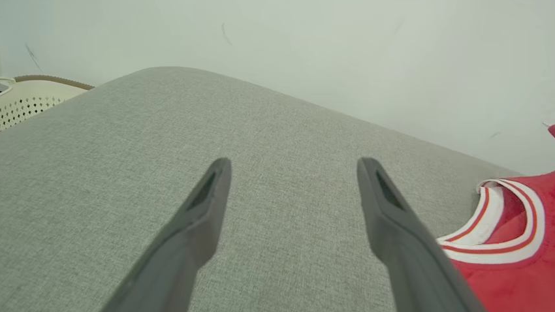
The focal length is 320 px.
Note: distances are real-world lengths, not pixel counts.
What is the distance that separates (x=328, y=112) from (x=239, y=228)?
0.246 metres

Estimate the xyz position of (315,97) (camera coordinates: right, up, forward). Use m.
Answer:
(0.071, 0.113, 0.613)

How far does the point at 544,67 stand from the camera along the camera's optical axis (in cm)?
51.0

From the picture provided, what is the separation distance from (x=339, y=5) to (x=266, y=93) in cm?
23.1

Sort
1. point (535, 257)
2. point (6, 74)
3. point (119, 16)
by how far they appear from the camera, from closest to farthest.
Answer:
point (535, 257) < point (119, 16) < point (6, 74)

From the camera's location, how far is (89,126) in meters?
0.293

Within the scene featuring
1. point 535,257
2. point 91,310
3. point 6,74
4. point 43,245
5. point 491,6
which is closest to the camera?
point 91,310

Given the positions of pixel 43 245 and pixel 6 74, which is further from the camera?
pixel 6 74

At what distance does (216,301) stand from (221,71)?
1.673 ft

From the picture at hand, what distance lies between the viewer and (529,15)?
1.575 ft

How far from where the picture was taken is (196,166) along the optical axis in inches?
10.49

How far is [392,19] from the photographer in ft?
1.715

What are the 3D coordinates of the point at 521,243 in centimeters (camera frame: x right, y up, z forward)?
(17.8, -6.5, 22.8)

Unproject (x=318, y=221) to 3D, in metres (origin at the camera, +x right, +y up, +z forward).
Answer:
(0.030, -0.049, 0.243)

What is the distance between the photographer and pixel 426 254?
0.069 m

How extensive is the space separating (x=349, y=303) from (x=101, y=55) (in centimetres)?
68.6

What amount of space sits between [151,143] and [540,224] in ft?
1.056

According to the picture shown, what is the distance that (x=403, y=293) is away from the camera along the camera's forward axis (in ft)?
0.228

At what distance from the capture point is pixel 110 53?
0.652 m

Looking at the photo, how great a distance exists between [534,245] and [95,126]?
37.1 cm

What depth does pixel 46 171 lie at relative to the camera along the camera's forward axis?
0.775 feet

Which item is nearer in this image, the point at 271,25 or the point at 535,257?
the point at 535,257

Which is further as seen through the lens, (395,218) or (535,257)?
(535,257)
